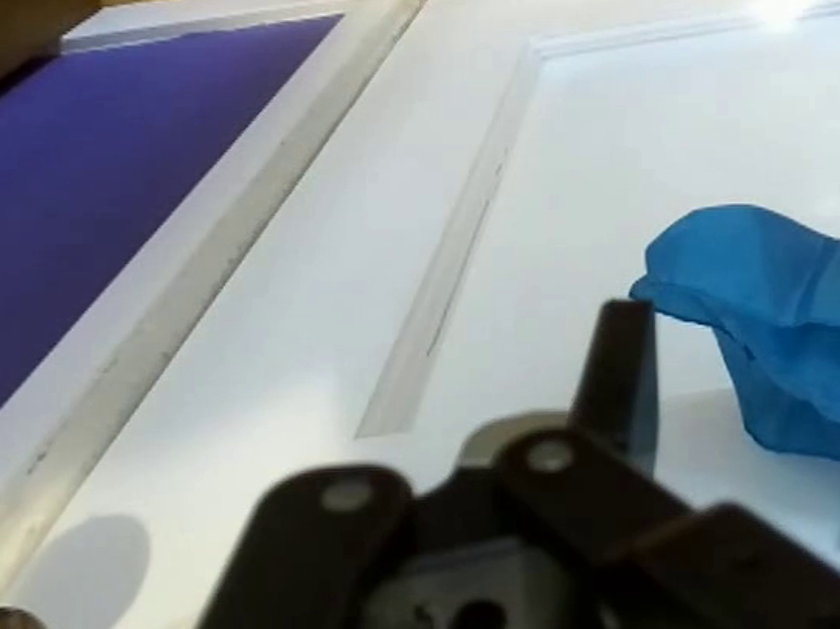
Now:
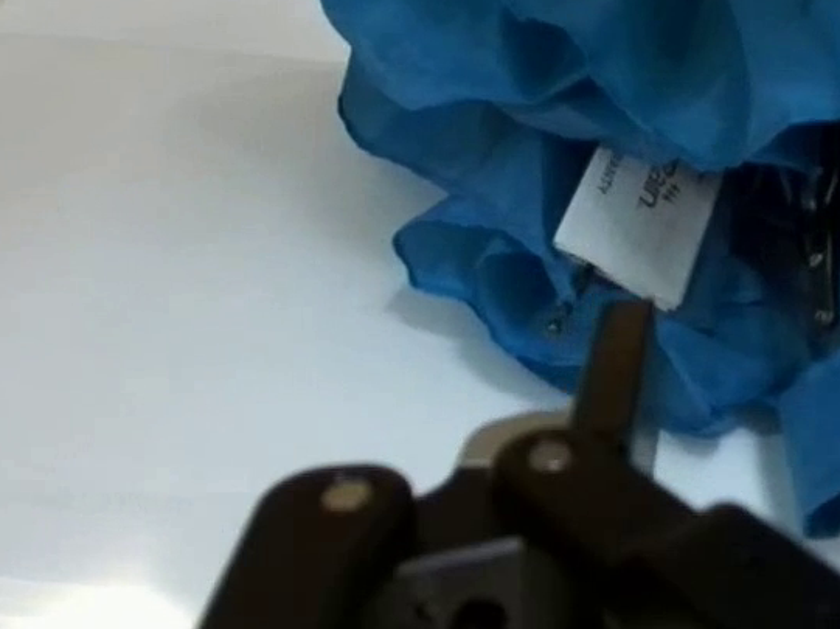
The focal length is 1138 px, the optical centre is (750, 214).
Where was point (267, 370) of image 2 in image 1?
hidden
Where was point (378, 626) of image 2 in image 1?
on the gripper
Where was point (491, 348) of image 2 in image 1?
out of view
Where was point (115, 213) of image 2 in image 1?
hidden
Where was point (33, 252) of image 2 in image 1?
hidden
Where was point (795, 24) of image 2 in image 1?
out of view
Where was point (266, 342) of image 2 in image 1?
hidden
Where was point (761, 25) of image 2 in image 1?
out of view
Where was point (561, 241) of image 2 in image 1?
out of view
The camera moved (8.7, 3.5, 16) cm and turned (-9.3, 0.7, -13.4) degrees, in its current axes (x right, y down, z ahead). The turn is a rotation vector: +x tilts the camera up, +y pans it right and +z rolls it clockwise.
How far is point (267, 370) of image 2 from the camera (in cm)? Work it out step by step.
Match in image 1: hidden, so can't triangulate
Depth by eye ≈ 24.3 cm
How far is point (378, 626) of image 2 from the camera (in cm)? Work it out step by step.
Match in image 1: it moves with the camera, so can't triangulate
Depth by eye ≈ 9.9 cm
